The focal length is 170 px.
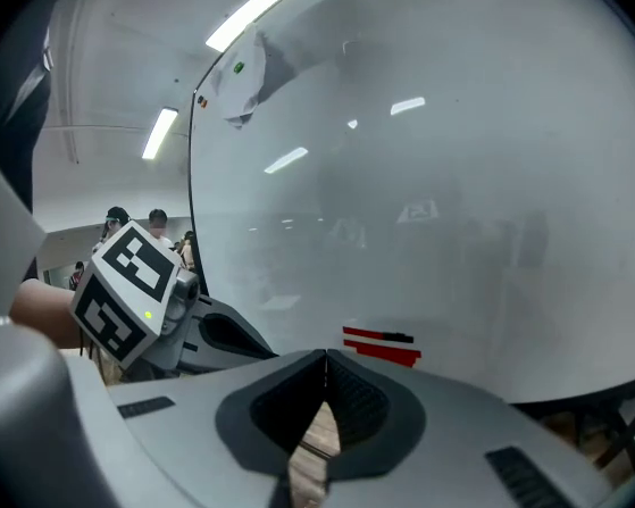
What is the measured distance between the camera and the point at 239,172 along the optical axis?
0.304 m

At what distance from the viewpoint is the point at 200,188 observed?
0.424 m

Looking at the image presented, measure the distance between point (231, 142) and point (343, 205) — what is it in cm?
30.2

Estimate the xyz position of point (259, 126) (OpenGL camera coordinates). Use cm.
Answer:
(-10.1, 22.3, -25.7)

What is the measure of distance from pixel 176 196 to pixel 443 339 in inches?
200.26

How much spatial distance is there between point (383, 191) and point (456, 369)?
0.720ft

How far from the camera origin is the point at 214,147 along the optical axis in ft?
1.172

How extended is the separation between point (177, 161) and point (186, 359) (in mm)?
4850

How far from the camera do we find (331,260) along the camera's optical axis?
216 mm

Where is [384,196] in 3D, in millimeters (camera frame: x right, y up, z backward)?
(69, 61, -167)

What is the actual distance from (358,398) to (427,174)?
18.3 cm

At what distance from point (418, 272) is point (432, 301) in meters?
0.035

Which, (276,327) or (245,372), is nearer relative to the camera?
(245,372)

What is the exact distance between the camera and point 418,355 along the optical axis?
0.537 feet

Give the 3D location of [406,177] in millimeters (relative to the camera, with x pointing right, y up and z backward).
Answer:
(87, 76, -151)

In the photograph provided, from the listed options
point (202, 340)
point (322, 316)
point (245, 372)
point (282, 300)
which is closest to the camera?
point (245, 372)

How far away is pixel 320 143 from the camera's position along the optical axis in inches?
7.81

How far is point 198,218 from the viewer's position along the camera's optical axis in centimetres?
45.7

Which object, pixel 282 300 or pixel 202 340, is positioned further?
pixel 282 300

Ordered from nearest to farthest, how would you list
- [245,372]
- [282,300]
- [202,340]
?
1. [245,372]
2. [202,340]
3. [282,300]

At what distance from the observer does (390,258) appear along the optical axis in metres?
0.173

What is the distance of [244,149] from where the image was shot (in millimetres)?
286
